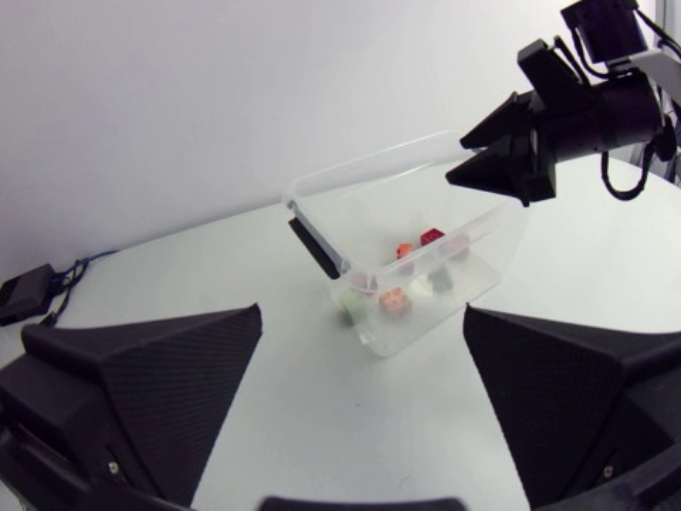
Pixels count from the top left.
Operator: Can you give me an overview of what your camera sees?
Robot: A clear plastic box holding several small colourful pieces sits on a white table against a pale wall. Another black robot gripper reaches in from the upper right, and my own dark gripper fingers frame the lower part of the view. A small black device with cables lies at the left.
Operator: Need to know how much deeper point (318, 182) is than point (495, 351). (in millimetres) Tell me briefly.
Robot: 290 mm, approximately.
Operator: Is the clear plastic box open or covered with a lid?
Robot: It is open at the top, with no lid on it.
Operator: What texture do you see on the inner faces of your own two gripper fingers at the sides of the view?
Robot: Fine parallel ridges
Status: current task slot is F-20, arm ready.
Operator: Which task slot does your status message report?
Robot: Task slot F-20
